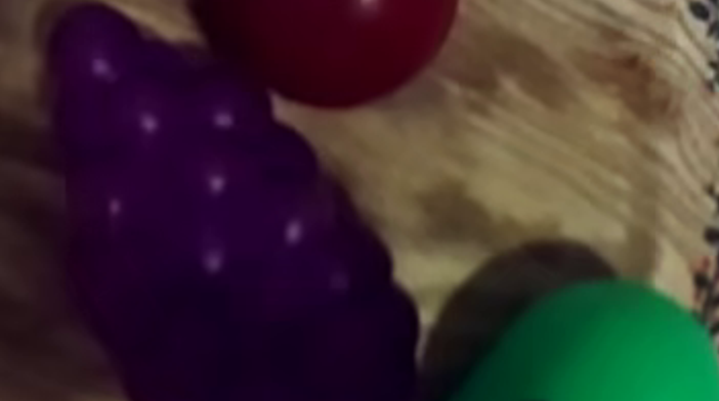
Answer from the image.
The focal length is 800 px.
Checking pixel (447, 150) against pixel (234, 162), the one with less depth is pixel (234, 162).
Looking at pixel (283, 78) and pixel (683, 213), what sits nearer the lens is pixel (283, 78).
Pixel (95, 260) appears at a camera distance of 14.8 centimeters.
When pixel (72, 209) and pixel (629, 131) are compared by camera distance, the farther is pixel (629, 131).
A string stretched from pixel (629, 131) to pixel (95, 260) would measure 14.9 centimeters.
